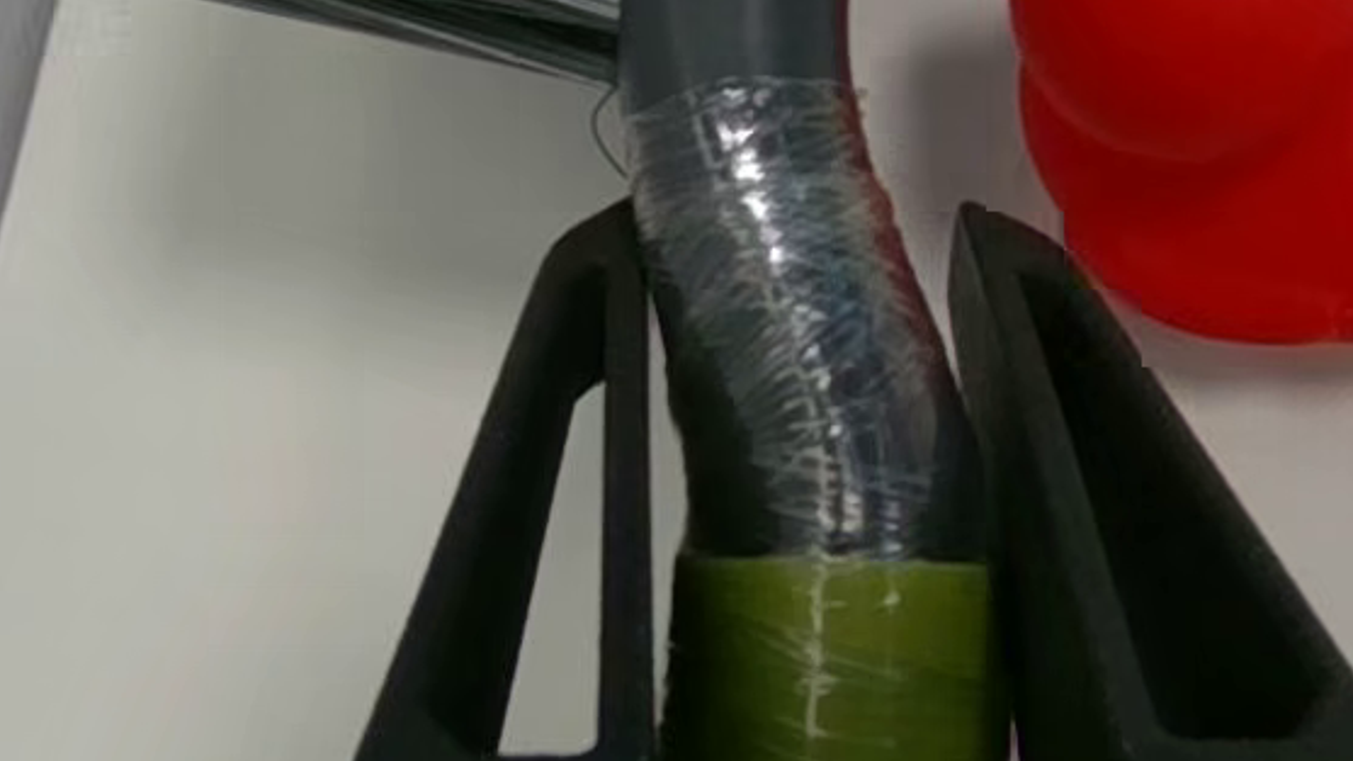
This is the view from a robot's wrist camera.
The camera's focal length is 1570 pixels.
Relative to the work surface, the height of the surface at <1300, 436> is 0.000 metres.
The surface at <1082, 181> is 0.021 metres above the work surface.
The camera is 0.167 metres above the work surface.
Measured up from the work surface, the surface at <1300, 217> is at 0.024 metres.
